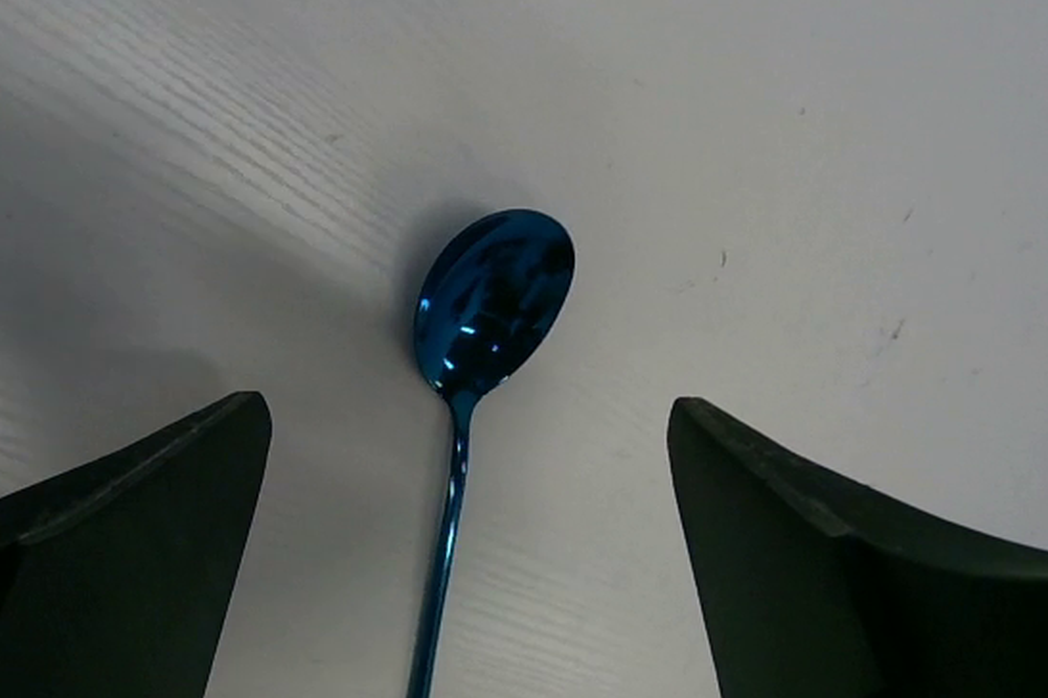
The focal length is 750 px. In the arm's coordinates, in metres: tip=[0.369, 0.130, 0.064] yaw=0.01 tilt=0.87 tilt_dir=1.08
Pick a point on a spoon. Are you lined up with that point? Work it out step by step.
Spoon: pixel (487, 300)
Going straight down, the gripper lands at: (389, 371)
Gap right in the image ~ 0.014 m
Gap up in the image ~ 0.019 m
Image right, in the arm's axes = (cos(yaw), sin(yaw)) = (cos(0.01), sin(0.01)) = (1.000, 0.010)
Image up, in the arm's axes = (-sin(yaw), cos(yaw)) = (-0.010, 1.000)
Move = gap right * image right + gap up * image up = 0.014 * (1.000, 0.010) + 0.019 * (-0.010, 1.000) = (0.014, 0.019) m
Goal = tip + move = (0.369, 0.130) + (0.014, 0.019) = (0.383, 0.149) m
Length of the move = sqrt(0.014**2 + 0.019**2) = 0.024 m
Lined up (within 0.02 m)? 0.024 >= 0.02, so no
